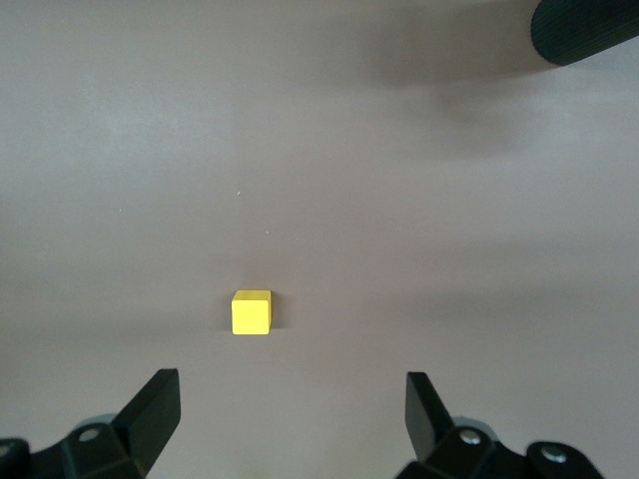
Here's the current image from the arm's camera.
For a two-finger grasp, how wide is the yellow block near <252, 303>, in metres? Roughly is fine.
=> Approximately 0.05 m
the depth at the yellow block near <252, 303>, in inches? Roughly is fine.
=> Approximately 21 in
